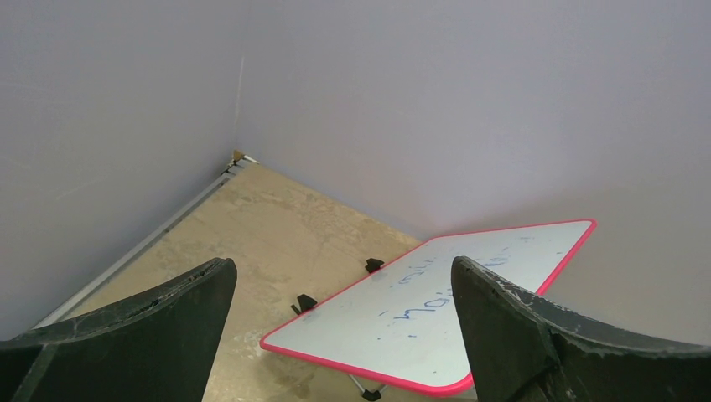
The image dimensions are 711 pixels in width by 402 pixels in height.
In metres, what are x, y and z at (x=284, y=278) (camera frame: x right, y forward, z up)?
(-0.122, 0.577, -0.119)

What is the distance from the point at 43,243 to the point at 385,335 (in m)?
0.409

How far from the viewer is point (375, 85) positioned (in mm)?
597

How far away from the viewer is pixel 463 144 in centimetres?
60.4

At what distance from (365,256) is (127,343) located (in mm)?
590

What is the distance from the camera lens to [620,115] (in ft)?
1.663

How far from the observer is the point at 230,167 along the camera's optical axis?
2.551 feet

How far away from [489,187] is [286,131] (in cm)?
39.6

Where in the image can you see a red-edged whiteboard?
[449, 311]

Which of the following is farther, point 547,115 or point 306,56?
point 306,56

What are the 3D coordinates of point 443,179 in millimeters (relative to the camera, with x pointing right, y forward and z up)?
(149, 653, 45)

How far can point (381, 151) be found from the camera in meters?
0.662

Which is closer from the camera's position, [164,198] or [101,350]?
[101,350]

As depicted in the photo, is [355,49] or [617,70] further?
[355,49]

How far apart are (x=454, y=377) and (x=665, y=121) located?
487 millimetres

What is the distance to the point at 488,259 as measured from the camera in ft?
1.610

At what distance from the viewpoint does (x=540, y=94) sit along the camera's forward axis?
1.719 feet

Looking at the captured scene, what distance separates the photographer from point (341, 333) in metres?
0.398
